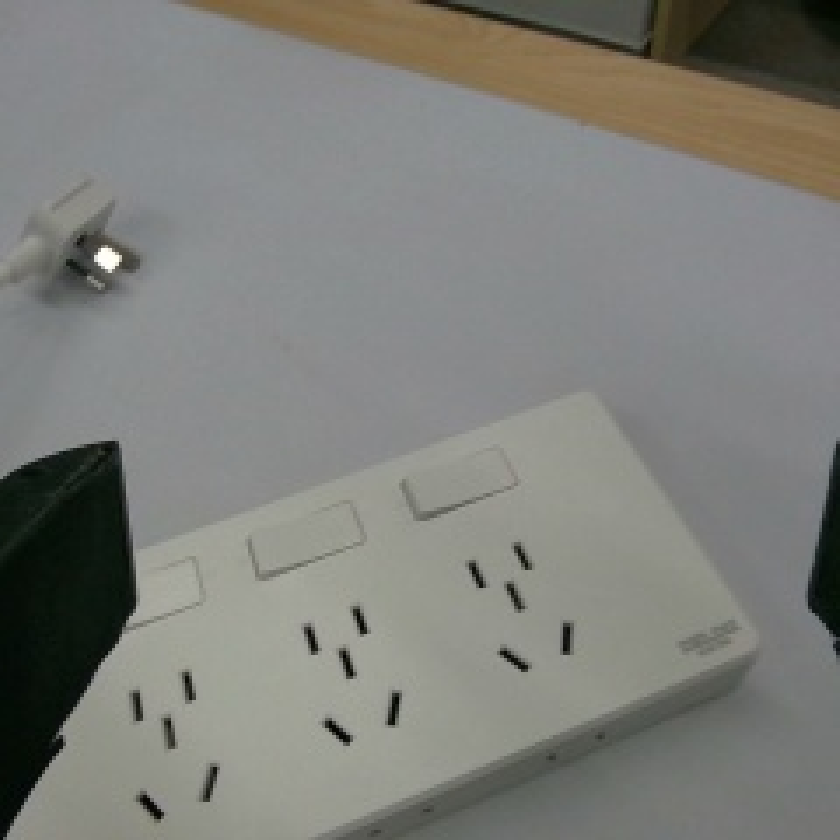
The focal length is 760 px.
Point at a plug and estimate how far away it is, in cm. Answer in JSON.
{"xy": [68, 222], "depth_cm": 28.1}
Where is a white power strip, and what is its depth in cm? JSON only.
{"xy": [404, 638], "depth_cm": 18.4}
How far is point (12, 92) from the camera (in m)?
0.410
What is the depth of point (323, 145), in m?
0.352
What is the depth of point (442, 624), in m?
0.185
